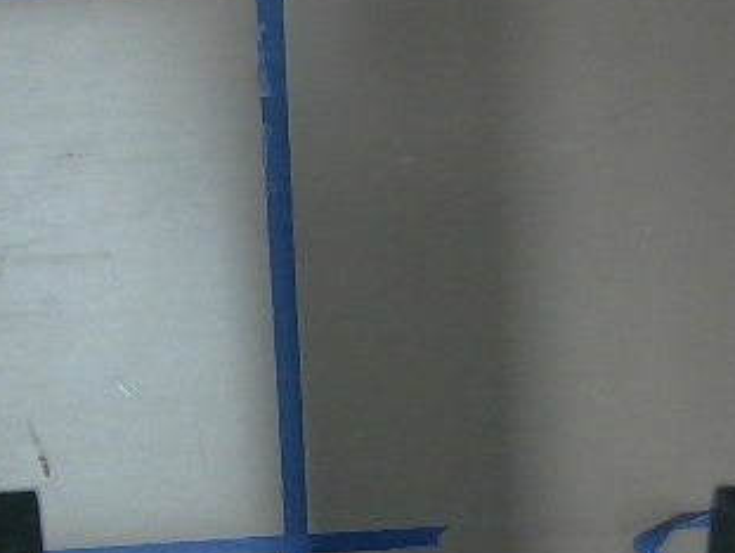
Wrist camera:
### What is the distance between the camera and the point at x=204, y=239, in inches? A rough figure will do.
16 inches

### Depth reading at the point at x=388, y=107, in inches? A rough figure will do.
16 inches

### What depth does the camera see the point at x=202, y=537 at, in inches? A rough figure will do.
18 inches

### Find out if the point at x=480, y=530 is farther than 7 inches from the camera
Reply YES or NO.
YES

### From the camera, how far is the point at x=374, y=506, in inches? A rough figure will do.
18 inches

